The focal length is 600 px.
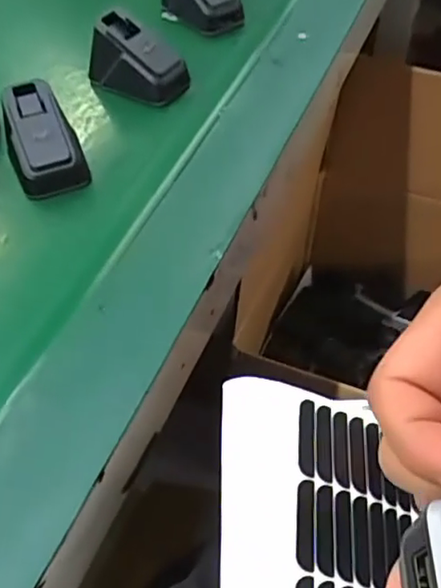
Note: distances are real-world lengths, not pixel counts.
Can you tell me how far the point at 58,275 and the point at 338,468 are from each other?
0.610 feet

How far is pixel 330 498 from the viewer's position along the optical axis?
0.245m

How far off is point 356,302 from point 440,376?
82.8 centimetres

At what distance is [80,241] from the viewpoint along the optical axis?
0.361 m

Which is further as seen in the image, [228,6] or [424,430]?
[228,6]

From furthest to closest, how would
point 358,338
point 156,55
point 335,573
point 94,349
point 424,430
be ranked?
point 358,338
point 156,55
point 94,349
point 335,573
point 424,430

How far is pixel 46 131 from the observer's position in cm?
37.5

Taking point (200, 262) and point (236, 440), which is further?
point (200, 262)

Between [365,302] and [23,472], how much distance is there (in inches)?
30.84

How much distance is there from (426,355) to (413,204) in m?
0.726

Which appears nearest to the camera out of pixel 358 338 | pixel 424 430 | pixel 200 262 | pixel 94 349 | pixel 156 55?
pixel 424 430

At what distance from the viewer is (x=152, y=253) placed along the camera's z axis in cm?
33.7

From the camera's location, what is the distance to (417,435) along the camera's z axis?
0.153 m

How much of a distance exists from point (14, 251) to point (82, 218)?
4.8 cm

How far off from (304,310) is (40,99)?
24.30 inches

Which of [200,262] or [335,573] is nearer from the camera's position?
[335,573]

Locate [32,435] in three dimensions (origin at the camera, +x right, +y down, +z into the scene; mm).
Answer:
(-86, 65, 267)

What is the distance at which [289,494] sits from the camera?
240 mm

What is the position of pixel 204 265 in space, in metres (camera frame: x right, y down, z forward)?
(-0.009, -0.015, 0.332)

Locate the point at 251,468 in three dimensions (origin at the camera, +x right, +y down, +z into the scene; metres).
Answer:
(0.013, 0.074, 0.245)

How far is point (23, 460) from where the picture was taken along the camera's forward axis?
259 millimetres

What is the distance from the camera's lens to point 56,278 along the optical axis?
0.335 meters

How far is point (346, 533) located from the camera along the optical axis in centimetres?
23.8
